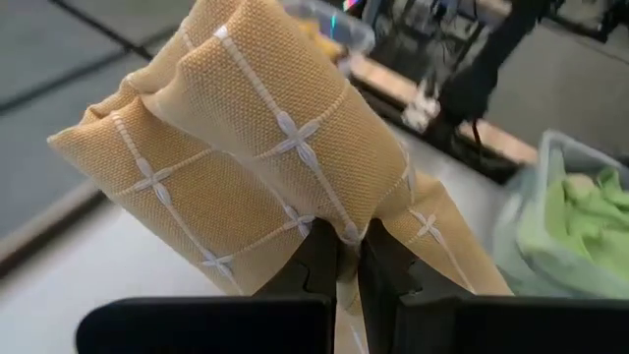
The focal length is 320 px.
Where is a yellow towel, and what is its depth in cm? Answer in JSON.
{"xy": [237, 146], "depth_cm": 9.8}
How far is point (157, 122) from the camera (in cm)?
11.3
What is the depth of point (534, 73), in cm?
268.0
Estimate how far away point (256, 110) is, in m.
0.090
